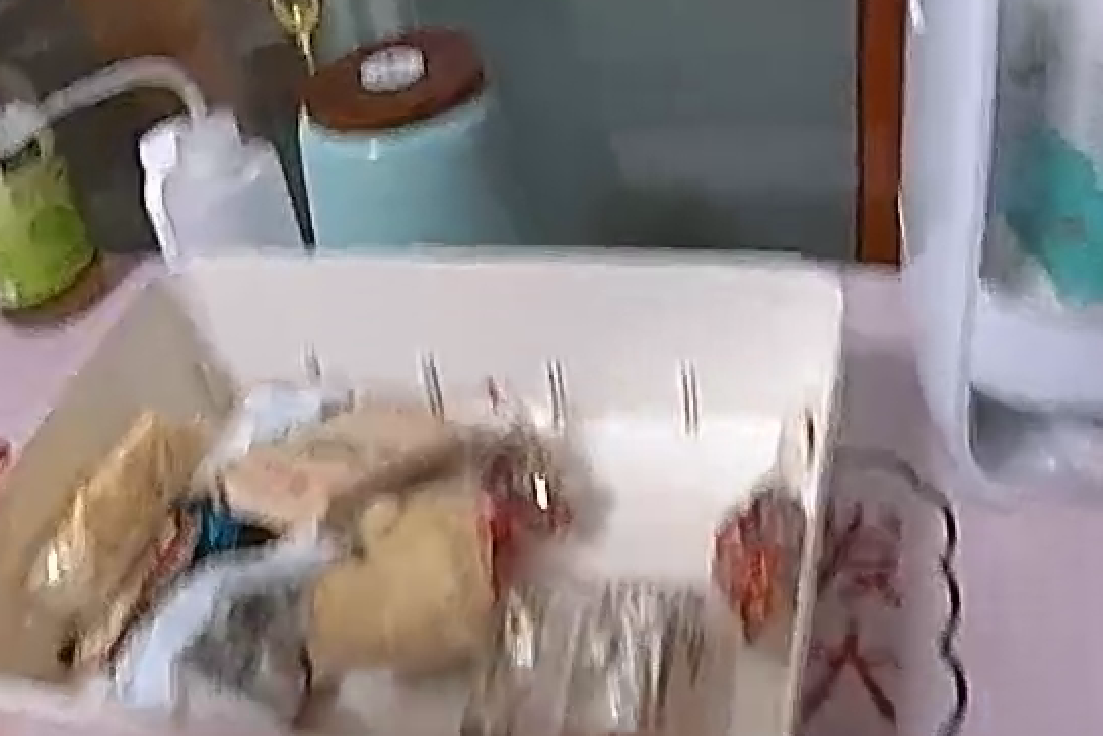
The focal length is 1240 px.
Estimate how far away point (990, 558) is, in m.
0.488
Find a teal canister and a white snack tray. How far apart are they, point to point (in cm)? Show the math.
Teal canister: pixel (396, 120), depth ≈ 52.9 cm
White snack tray: pixel (690, 378), depth ≈ 53.6 cm
Offset across the image ≈ 17.6 cm
Depth offset = 53.6 − 52.9 = 0.7 cm
Total distance = √(offset across the image² + depth offset²) = √(17.6² + 0.7²) = 17.6 cm
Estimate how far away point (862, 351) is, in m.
0.584
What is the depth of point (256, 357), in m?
0.577
